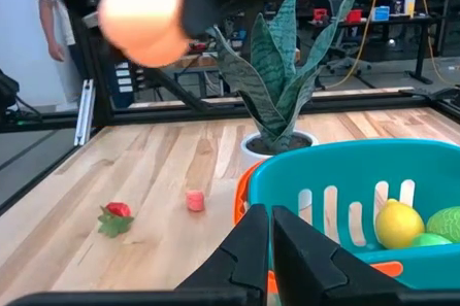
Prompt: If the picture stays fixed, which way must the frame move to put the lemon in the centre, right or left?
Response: Right

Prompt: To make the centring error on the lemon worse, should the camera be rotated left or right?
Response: Left

